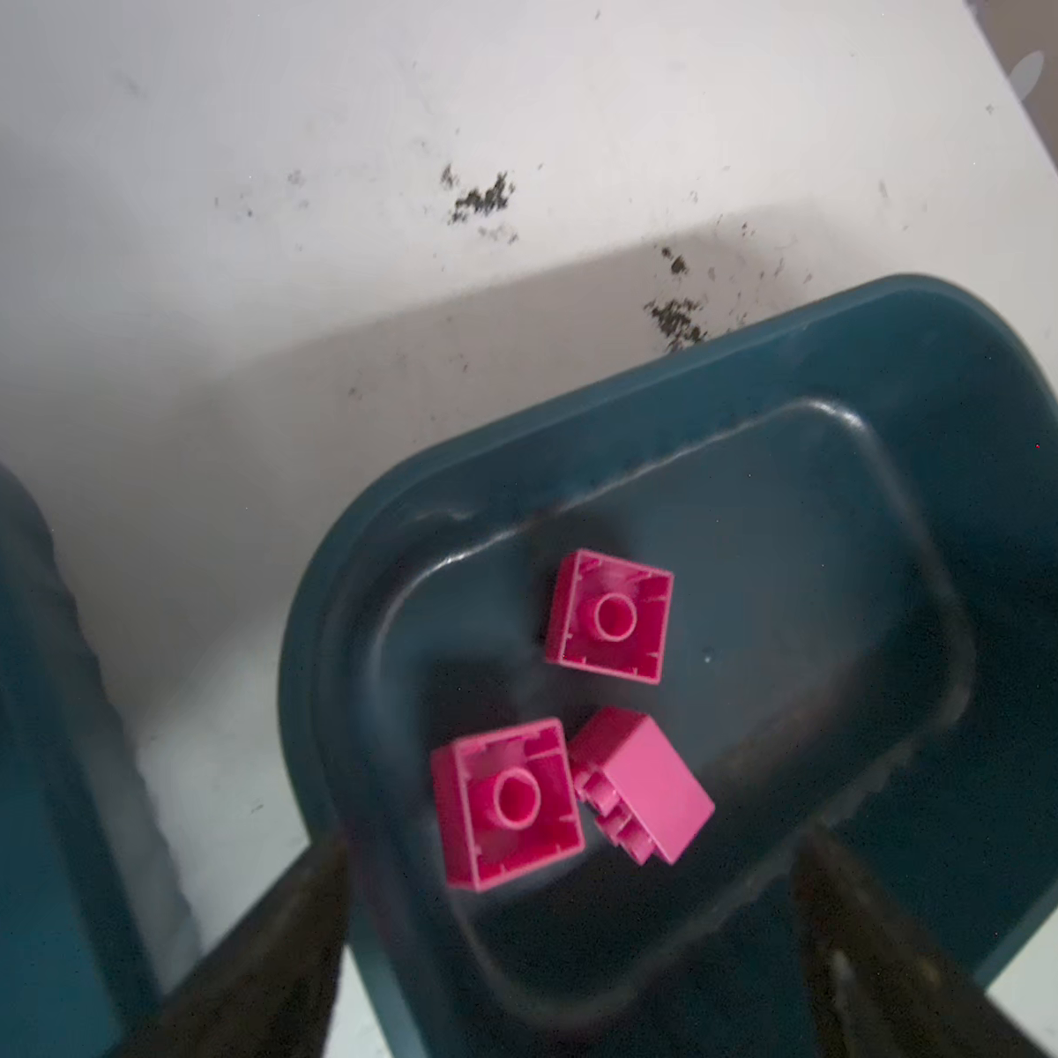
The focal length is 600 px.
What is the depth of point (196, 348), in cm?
17.9
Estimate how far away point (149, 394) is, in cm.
17.3
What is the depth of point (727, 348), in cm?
15.7
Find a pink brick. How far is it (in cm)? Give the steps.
Location: (647, 799)
Opposite edges: (598, 814), (679, 756)
Apparent size = √((679 − 598)² + (814 − 756)²) = 100 px
Physical size ≈ 2.6 cm
Distance from the camera = focal length × physical size / apparent size = 600 × 2.6 / 100 = 15.6 cm
